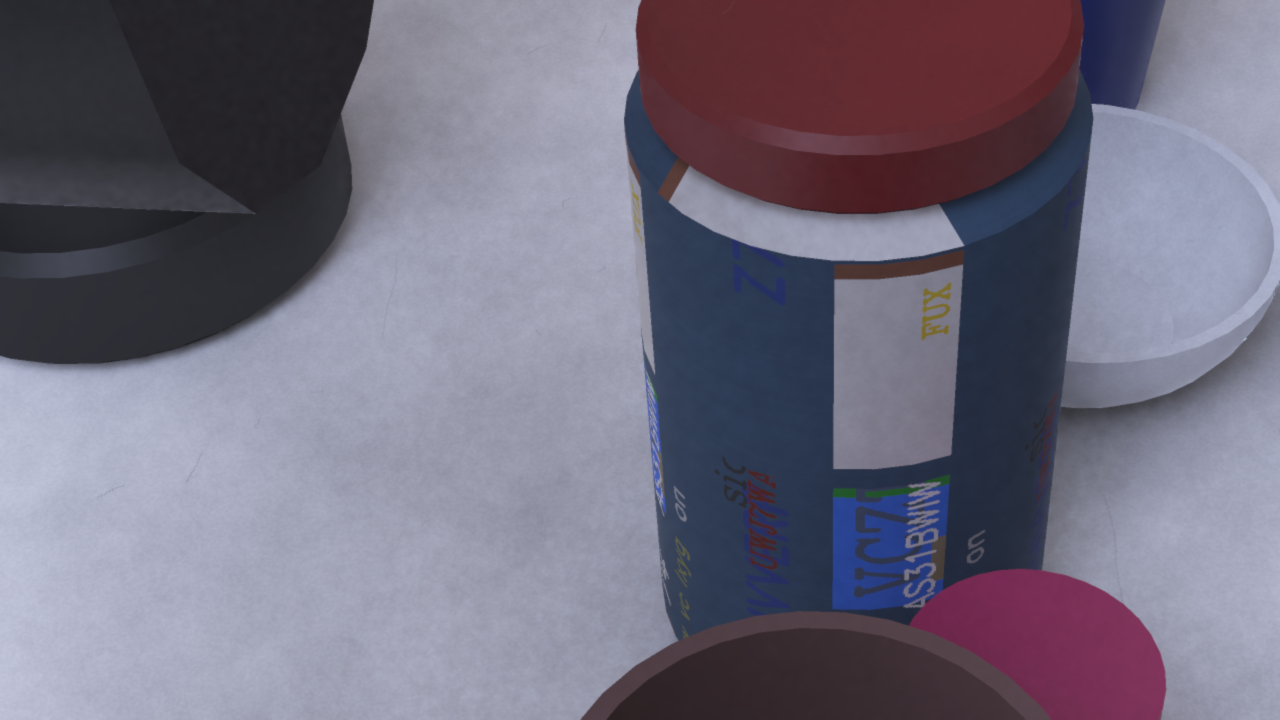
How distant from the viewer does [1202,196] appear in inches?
18.93

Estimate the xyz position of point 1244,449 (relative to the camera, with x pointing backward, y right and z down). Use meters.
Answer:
(-0.453, 0.132, 0.019)

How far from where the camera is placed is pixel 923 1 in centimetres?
32.9

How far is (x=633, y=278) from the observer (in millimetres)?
505

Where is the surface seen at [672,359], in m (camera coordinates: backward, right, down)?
(-0.355, 0.006, 0.000)

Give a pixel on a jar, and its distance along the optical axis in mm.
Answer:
(853, 293), 320 mm

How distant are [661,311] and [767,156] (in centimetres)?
4.8

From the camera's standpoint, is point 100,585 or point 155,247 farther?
point 155,247

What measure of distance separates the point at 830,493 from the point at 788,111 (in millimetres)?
74

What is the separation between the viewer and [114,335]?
19.07 inches

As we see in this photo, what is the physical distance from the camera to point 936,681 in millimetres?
288

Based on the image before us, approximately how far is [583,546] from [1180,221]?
161 millimetres

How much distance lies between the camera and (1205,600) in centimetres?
42.4

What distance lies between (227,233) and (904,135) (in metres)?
0.220

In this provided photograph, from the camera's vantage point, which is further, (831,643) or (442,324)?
(442,324)

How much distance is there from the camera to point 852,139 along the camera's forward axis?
1.002 feet

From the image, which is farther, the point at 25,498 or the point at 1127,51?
the point at 1127,51

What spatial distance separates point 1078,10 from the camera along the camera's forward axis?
327 millimetres
